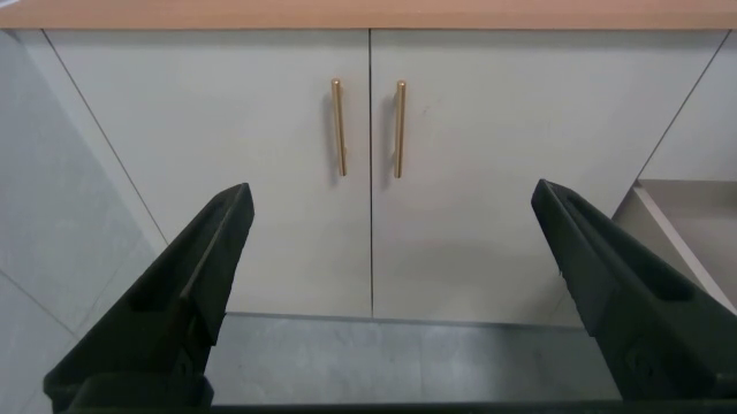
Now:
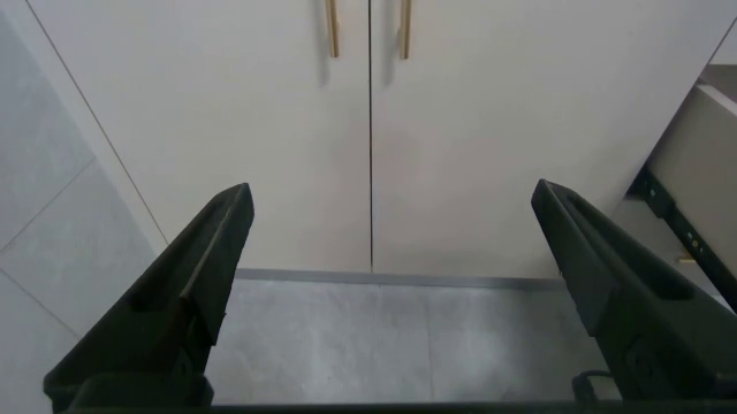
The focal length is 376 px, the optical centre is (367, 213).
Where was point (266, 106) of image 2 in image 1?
[285, 200]
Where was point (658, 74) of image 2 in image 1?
[602, 184]
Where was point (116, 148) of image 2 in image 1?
[158, 226]
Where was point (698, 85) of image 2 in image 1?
[636, 190]
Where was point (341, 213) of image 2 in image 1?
[346, 274]
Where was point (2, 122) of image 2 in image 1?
[77, 222]
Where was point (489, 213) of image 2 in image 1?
[472, 276]
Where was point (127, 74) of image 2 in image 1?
[172, 176]
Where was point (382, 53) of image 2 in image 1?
[381, 168]
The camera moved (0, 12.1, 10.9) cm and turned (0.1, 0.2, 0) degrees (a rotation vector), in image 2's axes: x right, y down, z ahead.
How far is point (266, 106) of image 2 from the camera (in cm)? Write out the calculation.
Same point in image 1: (285, 200)
Lens distortion: small
With the camera's turn undone = (285, 200) rotated by (-0.1, -0.2, 0) degrees = (284, 201)
Disparity in y = 201 - 106 = 95 px
Pixels from centre = 201 - 213 = -12 px
Depth = (focal length × move down - pixels from centre × move ahead) / disparity = (376 × 12.1 - (-12) × 10.9) / 95 = (4549.6 - (-130.8)) / 95 = 4680.4 / 95 = 49.3 cm
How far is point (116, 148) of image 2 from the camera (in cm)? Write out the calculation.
Same point in image 1: (158, 226)
Lens distortion: small
With the camera's turn undone = (158, 226) rotated by (-0.1, -0.2, 0) degrees = (156, 227)
Disparity in y = 227 - 148 = 79 px
Pixels from centre = 227 - 213 = 14 px
Depth = (focal length × move down - pixels from centre × move ahead) / disparity = (376 × 12.1 - 14 × 10.9) / 79 = (4549.6 - 152.6) / 79 = 4397 / 79 = 55.7 cm
